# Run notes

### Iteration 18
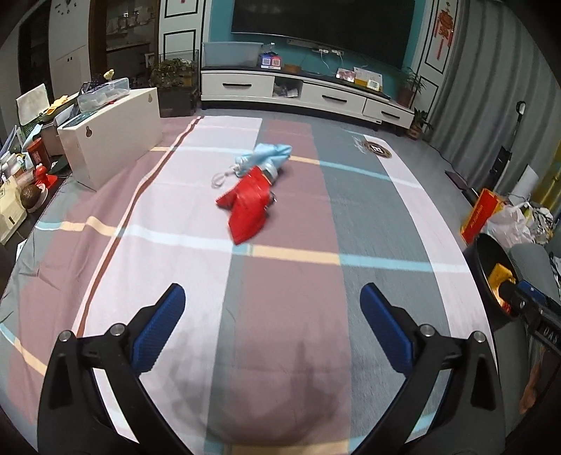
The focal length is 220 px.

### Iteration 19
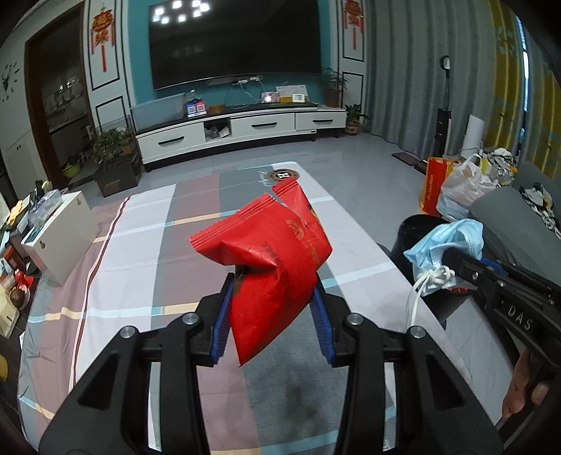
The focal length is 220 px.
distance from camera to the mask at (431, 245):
5.4 in
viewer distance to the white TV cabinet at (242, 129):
70.1 in
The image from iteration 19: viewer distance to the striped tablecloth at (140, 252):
14.0 in
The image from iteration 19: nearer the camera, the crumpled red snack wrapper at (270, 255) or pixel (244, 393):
the crumpled red snack wrapper at (270, 255)
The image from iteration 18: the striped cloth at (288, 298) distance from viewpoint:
7.9 in
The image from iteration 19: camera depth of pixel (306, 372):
7.9 in
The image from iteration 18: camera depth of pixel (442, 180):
56.5 in
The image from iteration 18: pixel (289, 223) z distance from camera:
10.5 in
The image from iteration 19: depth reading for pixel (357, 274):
12.2 in
